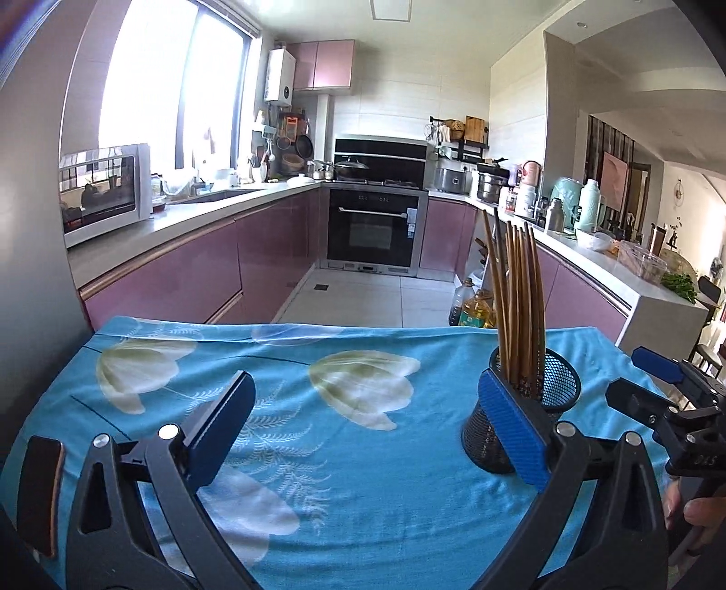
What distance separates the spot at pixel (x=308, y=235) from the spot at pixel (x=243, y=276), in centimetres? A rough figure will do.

Just about 108 centimetres.

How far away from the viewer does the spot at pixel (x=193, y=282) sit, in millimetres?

774 millimetres, roughly.

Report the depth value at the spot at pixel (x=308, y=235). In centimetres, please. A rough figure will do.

That's 215 centimetres.

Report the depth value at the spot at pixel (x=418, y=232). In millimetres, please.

Estimated at 2346 millimetres.

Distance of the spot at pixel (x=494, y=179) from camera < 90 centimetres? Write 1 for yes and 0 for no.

0

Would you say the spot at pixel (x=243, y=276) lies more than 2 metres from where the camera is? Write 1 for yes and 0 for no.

0

